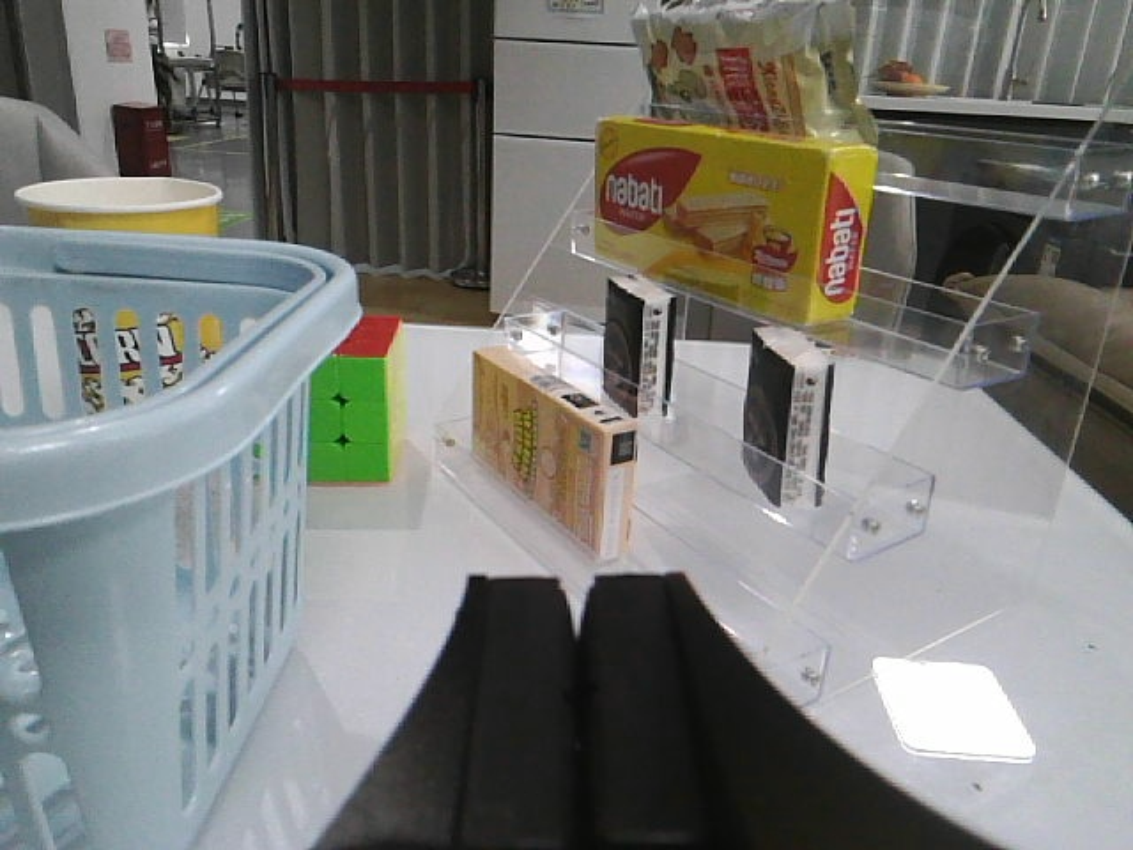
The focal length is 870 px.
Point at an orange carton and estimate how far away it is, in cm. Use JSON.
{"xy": [740, 216], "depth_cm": 48.4}
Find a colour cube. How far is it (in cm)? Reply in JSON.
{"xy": [356, 385], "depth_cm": 55.4}
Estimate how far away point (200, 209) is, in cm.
54.5
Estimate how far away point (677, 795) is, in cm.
7.7
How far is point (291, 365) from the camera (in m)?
0.28
